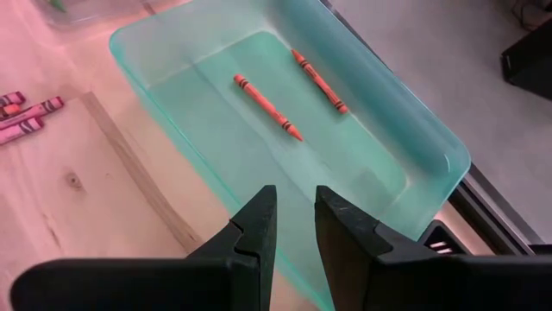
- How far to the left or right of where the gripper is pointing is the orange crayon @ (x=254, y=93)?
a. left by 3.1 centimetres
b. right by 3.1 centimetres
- a
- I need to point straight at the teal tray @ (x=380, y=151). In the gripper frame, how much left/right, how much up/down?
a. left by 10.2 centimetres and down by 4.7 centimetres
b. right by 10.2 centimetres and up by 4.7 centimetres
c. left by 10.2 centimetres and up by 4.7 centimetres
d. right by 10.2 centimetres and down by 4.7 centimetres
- d
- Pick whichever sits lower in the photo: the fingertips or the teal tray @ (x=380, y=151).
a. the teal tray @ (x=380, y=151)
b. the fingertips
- b
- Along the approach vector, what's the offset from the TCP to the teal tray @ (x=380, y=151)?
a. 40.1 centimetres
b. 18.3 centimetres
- b
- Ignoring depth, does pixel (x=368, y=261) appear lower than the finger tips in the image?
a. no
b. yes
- b
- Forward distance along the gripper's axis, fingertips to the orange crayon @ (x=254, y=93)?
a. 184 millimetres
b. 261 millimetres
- a
